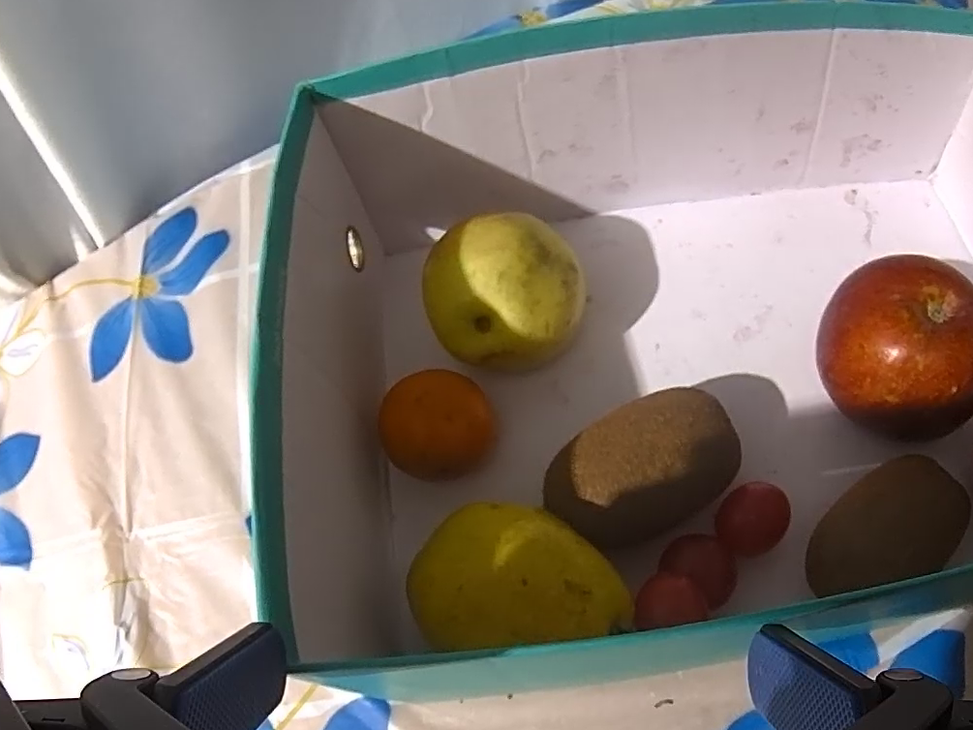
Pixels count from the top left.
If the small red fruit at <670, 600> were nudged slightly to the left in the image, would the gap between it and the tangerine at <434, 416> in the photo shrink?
yes

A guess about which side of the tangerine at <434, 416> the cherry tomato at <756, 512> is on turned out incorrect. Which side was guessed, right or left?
left

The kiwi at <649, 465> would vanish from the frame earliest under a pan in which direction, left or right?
left

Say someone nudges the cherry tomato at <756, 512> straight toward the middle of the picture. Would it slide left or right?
left

